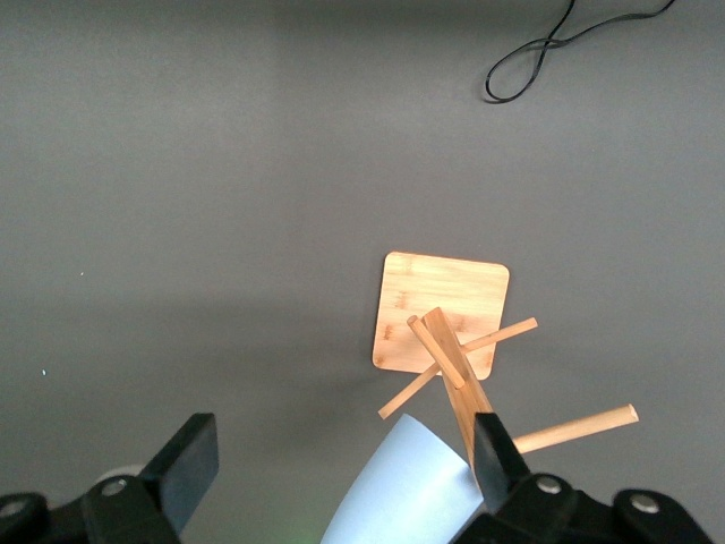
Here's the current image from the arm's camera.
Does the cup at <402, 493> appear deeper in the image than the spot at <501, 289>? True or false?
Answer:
False
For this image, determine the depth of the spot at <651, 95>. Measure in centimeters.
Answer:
About 52.2 centimeters.
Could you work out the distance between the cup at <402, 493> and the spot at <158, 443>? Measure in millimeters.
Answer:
Looks like 495 millimeters.
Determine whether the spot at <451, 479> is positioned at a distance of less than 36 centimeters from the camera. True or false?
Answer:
True
